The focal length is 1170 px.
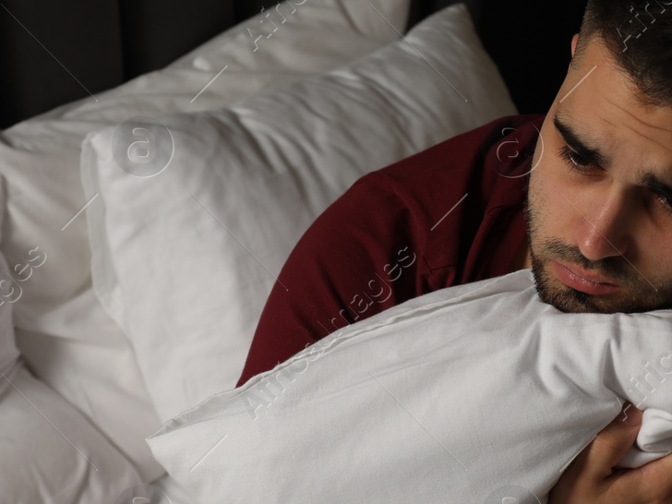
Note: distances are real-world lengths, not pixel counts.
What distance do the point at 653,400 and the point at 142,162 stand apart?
0.71 metres

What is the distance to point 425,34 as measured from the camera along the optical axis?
167cm

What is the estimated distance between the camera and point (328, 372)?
89cm

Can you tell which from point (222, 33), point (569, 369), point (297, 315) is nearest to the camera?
point (569, 369)

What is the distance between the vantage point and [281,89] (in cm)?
150

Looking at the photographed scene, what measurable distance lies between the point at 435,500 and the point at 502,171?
1.29 ft

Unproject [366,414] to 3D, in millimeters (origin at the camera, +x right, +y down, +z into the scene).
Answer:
(23, 119, 859)

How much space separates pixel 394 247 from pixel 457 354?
0.78 ft

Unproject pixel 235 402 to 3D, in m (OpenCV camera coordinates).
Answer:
(-0.08, 0.12, 0.90)

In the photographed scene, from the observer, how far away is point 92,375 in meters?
1.43

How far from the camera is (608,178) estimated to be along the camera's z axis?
94cm

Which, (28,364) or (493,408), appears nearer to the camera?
(493,408)

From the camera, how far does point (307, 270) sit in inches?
42.1

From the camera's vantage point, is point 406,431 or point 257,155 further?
point 257,155

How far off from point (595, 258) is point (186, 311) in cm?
56

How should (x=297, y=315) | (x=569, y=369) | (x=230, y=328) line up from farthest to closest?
(x=230, y=328)
(x=297, y=315)
(x=569, y=369)

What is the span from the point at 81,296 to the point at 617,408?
2.64 ft

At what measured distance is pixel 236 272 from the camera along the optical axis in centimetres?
132

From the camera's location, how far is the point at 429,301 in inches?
36.5

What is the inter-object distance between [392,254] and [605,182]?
0.71 feet

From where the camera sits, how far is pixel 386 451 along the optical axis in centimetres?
85

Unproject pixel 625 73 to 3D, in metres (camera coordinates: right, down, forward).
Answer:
(0.22, -0.14, 0.92)
